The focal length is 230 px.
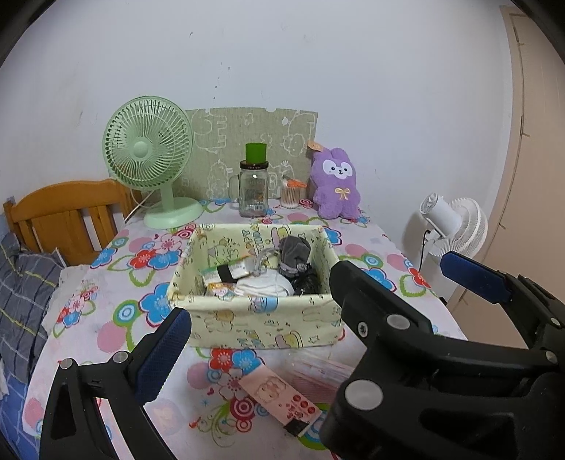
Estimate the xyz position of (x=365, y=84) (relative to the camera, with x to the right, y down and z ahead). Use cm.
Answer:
(25.9, -46.3, 56.5)

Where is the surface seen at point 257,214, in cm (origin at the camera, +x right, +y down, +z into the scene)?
(-6.4, -4.0, 57.7)

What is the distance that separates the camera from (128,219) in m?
0.537

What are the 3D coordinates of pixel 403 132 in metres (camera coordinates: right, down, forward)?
(0.421, -0.350, 0.653)

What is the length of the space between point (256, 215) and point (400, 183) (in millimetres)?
551

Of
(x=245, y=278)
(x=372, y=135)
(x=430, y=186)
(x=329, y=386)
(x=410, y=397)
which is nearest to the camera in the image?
(x=410, y=397)

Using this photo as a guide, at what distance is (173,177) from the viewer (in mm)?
455

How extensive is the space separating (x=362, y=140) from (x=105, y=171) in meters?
0.864

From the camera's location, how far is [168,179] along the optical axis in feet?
1.479

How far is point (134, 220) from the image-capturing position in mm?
538

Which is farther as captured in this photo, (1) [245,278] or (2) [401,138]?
(2) [401,138]

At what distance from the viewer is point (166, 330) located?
82mm

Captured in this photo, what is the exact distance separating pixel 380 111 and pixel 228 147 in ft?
1.633

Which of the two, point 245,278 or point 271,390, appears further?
point 245,278

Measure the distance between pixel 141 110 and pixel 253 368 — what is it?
49.1 centimetres

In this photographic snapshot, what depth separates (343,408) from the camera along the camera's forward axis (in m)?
0.030

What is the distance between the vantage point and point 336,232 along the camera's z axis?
0.541 meters

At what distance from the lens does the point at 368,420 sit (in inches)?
1.03

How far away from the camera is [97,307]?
0.875 feet

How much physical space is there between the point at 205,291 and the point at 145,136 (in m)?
0.327

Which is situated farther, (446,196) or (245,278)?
(446,196)

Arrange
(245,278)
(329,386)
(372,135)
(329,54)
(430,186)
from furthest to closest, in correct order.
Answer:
(430,186)
(372,135)
(329,54)
(245,278)
(329,386)

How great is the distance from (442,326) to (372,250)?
0.239 metres
